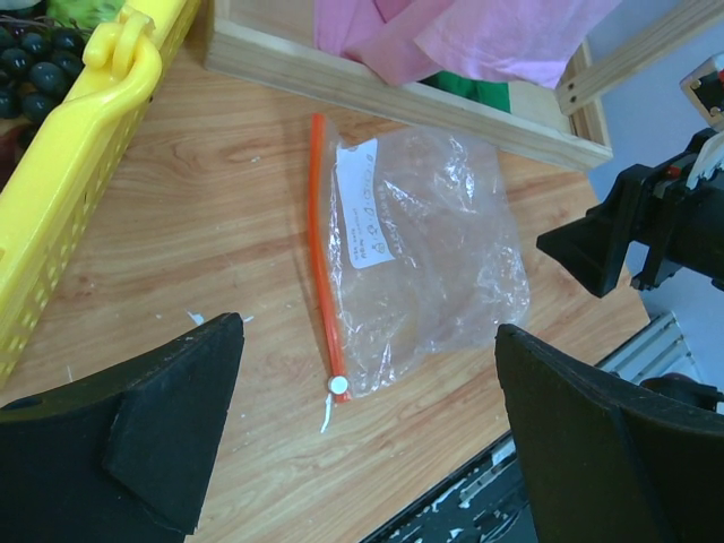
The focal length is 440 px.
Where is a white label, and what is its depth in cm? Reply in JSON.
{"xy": [362, 204], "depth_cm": 41.6}
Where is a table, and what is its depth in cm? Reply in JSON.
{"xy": [194, 250], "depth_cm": 36.9}
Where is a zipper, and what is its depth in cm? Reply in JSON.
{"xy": [318, 255], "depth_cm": 40.2}
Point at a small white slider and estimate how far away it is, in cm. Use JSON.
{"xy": [337, 386], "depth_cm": 39.3}
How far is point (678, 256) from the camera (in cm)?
29.9
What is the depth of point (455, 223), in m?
0.516
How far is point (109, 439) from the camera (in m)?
0.075
